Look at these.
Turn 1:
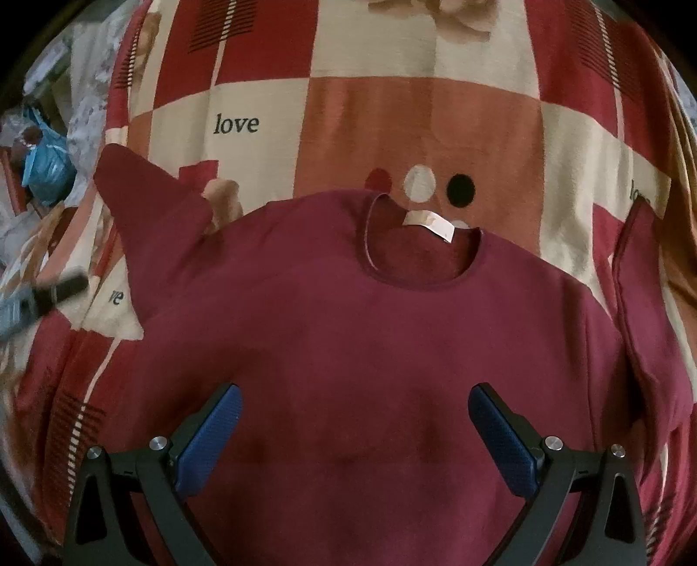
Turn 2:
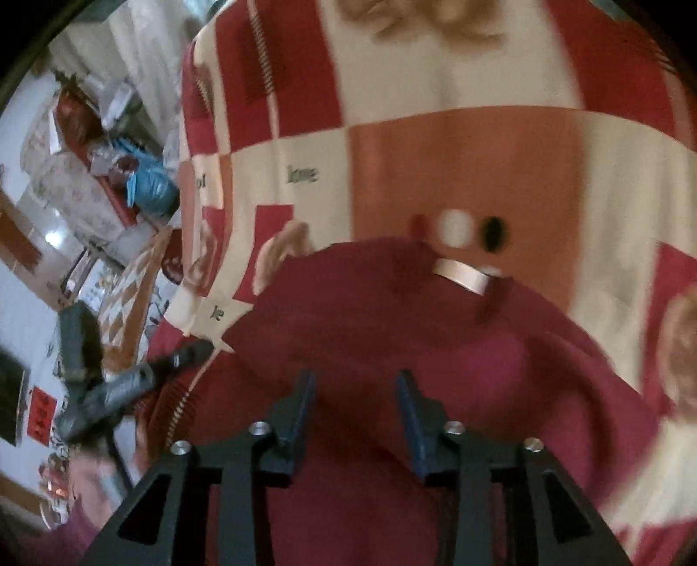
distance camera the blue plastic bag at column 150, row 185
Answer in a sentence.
The blue plastic bag at column 150, row 185 has a depth from the camera of 71.5 cm.
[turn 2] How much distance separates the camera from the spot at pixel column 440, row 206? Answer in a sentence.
The camera is separated from the spot at pixel column 440, row 206 by 23.9 cm.
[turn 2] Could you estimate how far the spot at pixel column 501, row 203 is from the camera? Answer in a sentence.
The spot at pixel column 501, row 203 appears at a camera distance of 19.6 cm.
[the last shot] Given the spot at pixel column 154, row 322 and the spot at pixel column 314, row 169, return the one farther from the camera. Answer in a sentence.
Comparing the spot at pixel column 154, row 322 with the spot at pixel column 314, row 169, the object at greater depth is the spot at pixel column 154, row 322.
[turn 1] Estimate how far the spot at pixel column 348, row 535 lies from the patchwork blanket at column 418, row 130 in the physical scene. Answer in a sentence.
The spot at pixel column 348, row 535 lies at a distance from the patchwork blanket at column 418, row 130 of about 30.7 cm.
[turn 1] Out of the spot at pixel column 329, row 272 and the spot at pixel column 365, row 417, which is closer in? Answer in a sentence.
Checking the spot at pixel column 329, row 272 against the spot at pixel column 365, row 417, the one with less depth is the spot at pixel column 365, row 417.
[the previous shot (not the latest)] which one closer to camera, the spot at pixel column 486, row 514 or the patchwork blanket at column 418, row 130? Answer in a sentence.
Of the spot at pixel column 486, row 514 and the patchwork blanket at column 418, row 130, the one in front from the camera's view is the spot at pixel column 486, row 514.
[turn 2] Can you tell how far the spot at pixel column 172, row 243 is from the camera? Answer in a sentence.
Along the camera's viewing axis, the spot at pixel column 172, row 243 is 52.6 cm out.
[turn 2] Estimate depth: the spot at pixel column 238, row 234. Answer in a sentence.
The image puts the spot at pixel column 238, row 234 at a depth of 40.5 cm.
